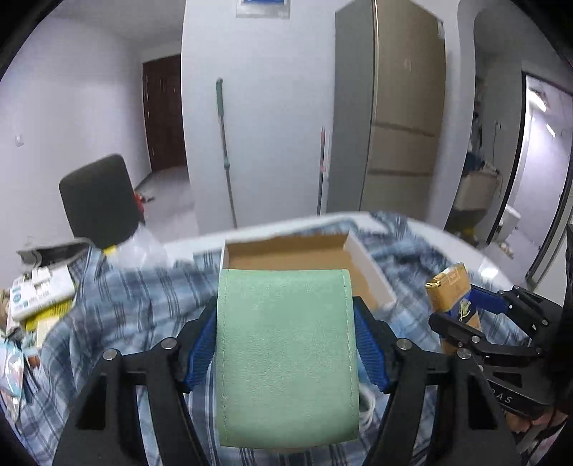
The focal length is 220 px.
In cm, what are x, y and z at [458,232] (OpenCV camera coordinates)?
(187.5, -10.6, 186.3)

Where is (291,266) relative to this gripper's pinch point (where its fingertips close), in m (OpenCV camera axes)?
(0.009, 0.008, 0.259)

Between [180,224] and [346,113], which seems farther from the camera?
[180,224]

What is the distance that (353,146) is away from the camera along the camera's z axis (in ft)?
3.63

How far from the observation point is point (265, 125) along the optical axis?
3.967ft

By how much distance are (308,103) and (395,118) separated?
571 millimetres

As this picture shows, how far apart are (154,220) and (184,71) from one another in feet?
5.27

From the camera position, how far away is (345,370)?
0.283ft

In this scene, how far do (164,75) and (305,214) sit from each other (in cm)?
350.1

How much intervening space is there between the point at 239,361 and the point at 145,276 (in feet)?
0.93

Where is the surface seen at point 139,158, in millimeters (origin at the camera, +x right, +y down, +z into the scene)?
(-2393, -1371, 2828)

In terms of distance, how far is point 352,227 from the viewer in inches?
20.27

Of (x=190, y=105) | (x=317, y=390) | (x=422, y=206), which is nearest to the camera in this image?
(x=317, y=390)

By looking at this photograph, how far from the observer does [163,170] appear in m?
3.46

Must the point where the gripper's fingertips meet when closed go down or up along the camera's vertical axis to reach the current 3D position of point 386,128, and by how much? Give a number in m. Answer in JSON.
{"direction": "up", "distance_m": 0.590}

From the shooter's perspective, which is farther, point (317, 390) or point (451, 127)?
point (451, 127)

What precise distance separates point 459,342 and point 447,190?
5.535 feet

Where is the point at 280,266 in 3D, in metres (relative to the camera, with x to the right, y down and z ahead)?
(-0.011, 0.043, 0.386)

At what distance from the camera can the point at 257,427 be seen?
2.64 inches

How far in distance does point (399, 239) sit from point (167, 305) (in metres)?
0.43

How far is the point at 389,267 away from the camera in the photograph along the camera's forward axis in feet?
1.27

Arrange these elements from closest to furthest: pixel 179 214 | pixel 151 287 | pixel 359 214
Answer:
pixel 151 287, pixel 359 214, pixel 179 214

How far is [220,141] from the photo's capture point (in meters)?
1.19

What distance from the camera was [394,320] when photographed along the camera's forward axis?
0.29 metres

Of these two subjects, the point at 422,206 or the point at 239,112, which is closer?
the point at 239,112

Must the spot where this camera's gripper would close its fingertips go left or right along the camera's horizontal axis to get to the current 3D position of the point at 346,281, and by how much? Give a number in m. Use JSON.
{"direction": "right", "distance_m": 0.033}

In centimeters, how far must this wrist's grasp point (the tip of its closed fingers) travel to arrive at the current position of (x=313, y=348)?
4.2
